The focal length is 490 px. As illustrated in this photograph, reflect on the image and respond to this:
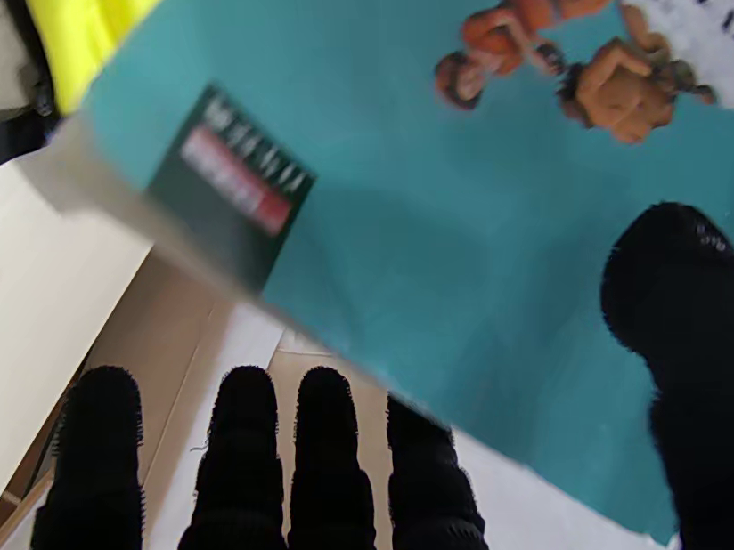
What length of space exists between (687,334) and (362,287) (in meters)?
0.05

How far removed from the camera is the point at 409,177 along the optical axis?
94mm

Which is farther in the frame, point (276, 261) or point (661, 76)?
point (661, 76)

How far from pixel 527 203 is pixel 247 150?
57mm

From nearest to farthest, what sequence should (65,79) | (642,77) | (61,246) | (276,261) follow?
(276,261), (642,77), (65,79), (61,246)

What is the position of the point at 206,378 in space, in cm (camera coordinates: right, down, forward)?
(-17.2, 11.1, 51.7)

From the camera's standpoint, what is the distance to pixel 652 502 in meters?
0.11

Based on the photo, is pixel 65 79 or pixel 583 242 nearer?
pixel 583 242

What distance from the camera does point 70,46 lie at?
226 mm

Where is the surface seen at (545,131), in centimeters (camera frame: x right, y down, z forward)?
(3.8, -3.1, 10.5)

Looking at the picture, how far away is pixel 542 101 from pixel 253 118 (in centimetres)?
6.2

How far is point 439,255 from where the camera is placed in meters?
0.09

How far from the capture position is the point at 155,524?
0.46 m

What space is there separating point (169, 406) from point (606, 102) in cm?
50.2

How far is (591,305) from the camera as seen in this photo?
0.10m

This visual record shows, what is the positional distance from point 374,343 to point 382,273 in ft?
0.04

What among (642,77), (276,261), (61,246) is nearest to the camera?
(276,261)

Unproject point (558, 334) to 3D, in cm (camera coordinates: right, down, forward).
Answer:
(3.9, 1.2, 10.1)

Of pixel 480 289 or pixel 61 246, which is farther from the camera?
pixel 61 246

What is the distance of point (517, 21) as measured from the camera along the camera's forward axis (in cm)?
10.5

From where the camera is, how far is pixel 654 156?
0.11m

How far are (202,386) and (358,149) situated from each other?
47.8cm

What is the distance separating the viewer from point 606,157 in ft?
0.36
